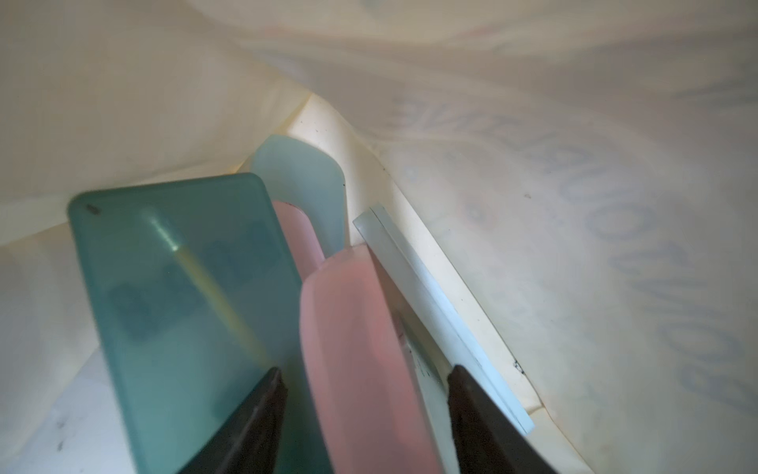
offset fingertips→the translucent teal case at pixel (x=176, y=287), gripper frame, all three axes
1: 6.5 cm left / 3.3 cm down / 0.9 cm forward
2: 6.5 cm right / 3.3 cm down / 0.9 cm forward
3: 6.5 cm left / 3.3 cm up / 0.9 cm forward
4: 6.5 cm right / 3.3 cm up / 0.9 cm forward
3
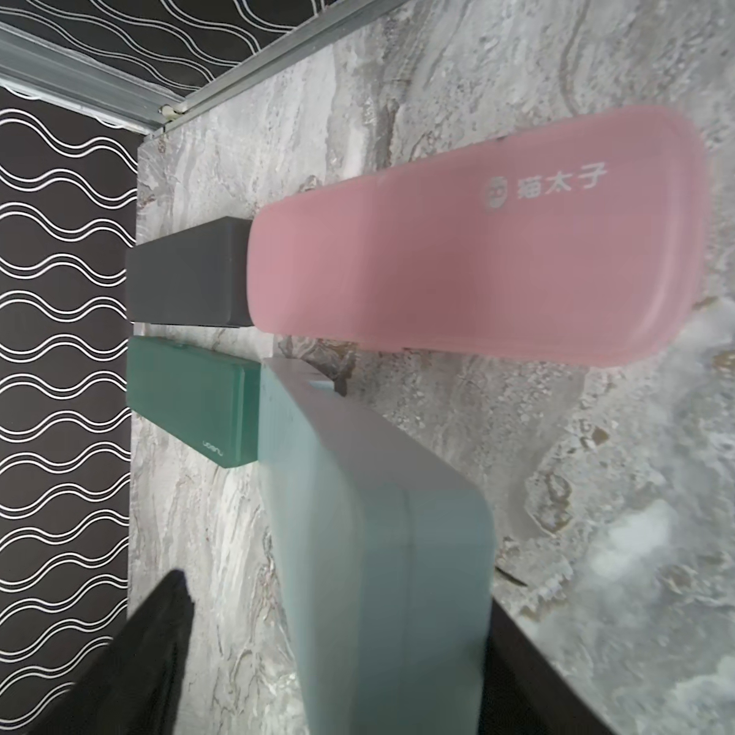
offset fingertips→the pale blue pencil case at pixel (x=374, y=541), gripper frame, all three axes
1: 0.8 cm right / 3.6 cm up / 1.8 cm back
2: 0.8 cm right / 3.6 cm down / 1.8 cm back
1
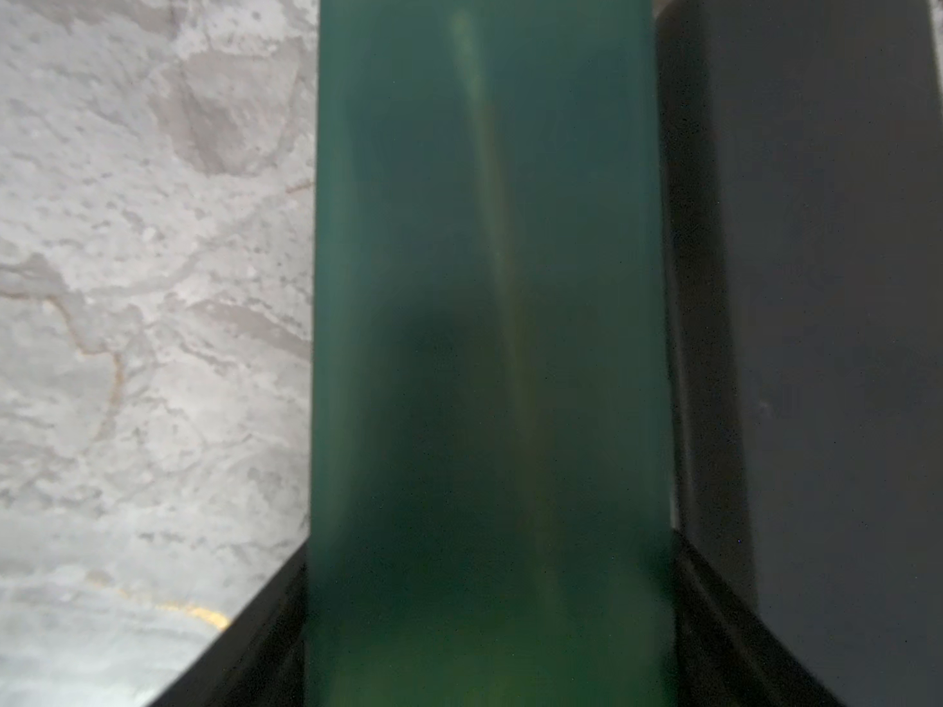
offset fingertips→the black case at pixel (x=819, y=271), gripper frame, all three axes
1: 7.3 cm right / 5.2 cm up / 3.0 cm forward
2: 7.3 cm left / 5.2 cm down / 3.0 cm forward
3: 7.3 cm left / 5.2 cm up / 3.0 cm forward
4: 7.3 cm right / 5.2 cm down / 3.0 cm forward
1
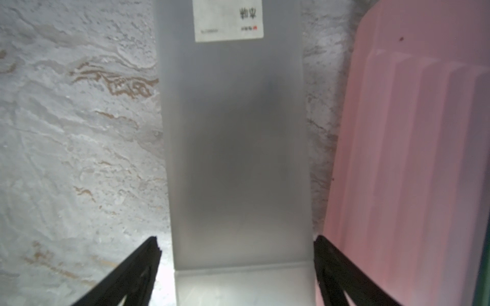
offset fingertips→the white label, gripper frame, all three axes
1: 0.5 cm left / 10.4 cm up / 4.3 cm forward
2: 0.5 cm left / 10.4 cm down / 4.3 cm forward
1
